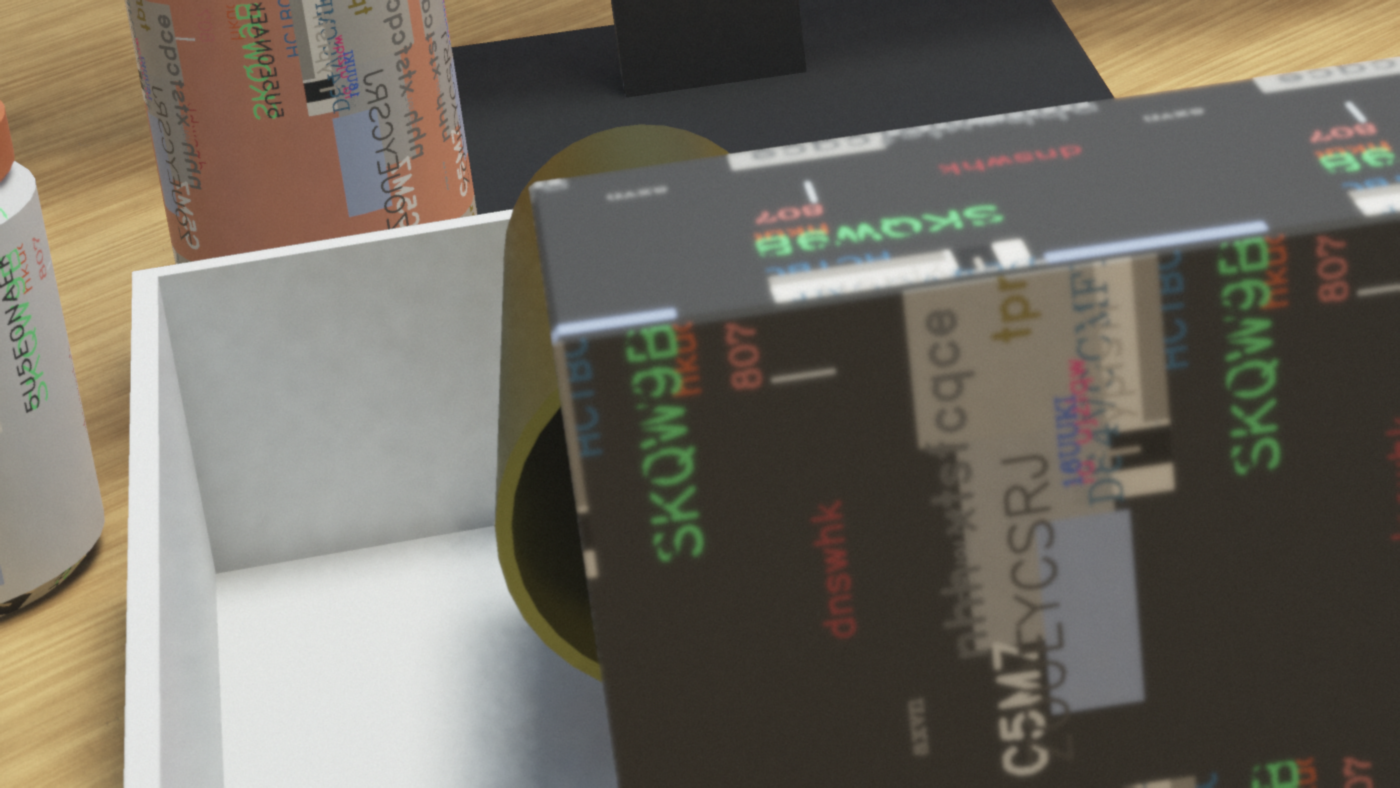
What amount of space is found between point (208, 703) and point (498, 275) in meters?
0.13

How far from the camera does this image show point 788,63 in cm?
102.4

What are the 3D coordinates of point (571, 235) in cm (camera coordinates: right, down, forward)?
(-1.5, -1.8, 39.4)

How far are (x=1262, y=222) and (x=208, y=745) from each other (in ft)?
1.07

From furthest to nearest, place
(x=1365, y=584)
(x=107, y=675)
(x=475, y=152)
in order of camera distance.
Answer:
(x=475, y=152)
(x=107, y=675)
(x=1365, y=584)

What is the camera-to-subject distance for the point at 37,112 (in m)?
1.12

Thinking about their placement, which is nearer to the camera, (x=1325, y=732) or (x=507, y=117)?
(x=1325, y=732)

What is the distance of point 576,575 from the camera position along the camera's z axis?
2.120 feet

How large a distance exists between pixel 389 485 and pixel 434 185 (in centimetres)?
9.5

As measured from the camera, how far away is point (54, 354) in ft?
2.50

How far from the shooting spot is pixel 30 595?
30.07 inches

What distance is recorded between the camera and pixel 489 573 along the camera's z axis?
74.8cm

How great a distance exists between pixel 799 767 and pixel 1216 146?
3.41 inches

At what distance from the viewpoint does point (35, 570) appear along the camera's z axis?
761 millimetres

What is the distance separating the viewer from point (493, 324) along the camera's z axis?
752mm

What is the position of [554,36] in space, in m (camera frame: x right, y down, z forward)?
(-0.047, -0.114, 1.090)

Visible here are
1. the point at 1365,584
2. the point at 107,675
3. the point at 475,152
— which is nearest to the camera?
the point at 1365,584

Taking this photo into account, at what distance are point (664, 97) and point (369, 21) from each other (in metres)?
0.23

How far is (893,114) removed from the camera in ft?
3.21

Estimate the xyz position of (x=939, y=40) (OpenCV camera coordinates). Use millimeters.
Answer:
(73, -108, 1038)

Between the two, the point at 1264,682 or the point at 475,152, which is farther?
the point at 475,152

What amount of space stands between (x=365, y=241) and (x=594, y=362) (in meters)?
0.38
